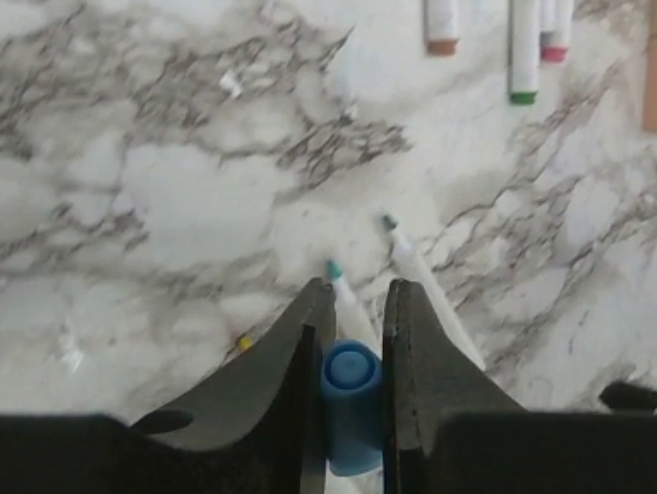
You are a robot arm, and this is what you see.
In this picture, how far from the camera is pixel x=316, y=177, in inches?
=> 10.1
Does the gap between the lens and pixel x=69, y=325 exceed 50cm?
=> no
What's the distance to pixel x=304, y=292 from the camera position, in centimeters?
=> 13.6
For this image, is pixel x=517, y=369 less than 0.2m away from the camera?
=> no
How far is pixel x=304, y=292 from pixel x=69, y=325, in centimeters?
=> 10.0
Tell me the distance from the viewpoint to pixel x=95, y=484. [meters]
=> 0.036
